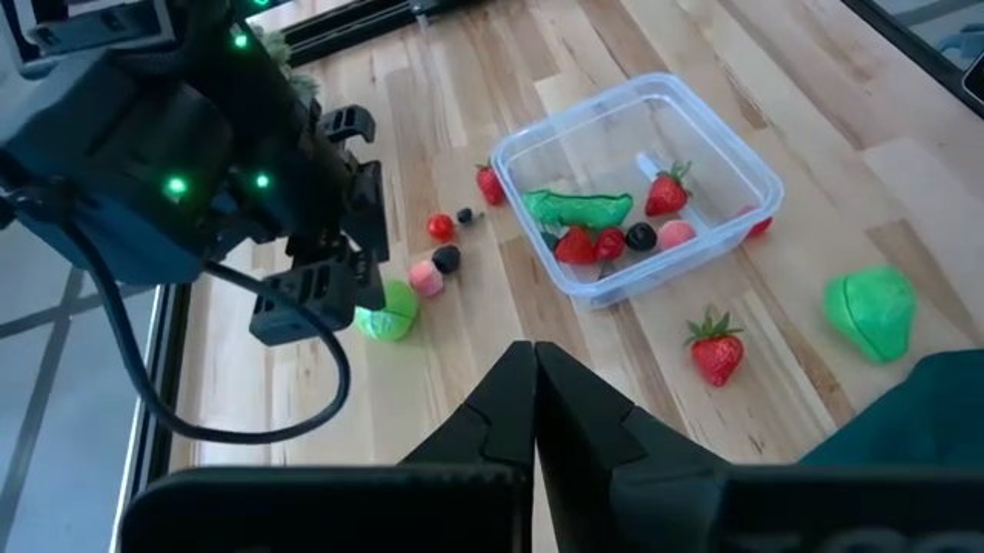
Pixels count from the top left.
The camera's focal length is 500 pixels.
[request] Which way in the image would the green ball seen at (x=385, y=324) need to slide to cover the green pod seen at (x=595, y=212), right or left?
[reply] right
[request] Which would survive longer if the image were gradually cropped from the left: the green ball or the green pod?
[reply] the green pod
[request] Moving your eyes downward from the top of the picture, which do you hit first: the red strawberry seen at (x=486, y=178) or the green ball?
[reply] the red strawberry
